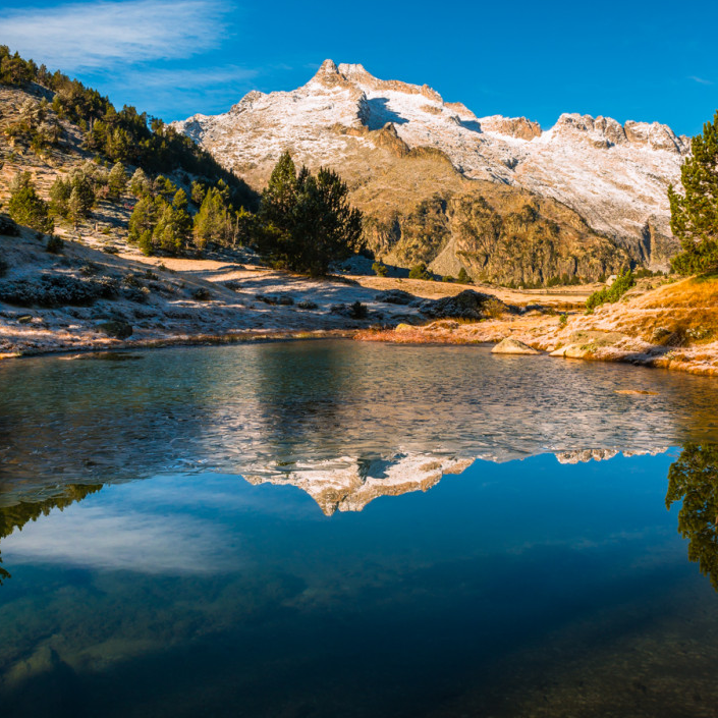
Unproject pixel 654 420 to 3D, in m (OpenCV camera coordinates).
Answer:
(5.89, 1.22, 11.22)

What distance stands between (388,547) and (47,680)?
113 inches

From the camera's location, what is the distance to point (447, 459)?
831 centimetres

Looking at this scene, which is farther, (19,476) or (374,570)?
(19,476)

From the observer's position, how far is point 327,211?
61.3m

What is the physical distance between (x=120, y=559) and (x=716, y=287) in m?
23.9

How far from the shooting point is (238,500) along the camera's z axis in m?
6.52

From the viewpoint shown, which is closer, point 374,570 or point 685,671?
point 685,671

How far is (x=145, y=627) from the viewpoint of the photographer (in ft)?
12.7

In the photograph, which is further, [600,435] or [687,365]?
[687,365]

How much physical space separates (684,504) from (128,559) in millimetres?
5933

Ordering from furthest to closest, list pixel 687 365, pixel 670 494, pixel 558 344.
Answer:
pixel 558 344 > pixel 687 365 > pixel 670 494

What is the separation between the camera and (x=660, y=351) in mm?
21663

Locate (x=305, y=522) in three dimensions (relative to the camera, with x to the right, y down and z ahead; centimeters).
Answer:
(-57, 172, 580)

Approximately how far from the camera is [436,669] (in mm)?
3400

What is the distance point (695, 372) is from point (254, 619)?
764 inches

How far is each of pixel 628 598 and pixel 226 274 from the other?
2228 inches

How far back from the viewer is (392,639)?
3715 millimetres

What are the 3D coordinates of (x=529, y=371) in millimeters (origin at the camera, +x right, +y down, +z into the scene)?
(6044, 429, 19851)

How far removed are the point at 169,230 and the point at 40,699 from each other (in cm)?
7679

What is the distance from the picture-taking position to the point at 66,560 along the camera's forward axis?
4.88 metres

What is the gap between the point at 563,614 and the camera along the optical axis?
407cm

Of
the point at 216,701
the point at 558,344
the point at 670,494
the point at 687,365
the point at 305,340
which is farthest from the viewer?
the point at 305,340
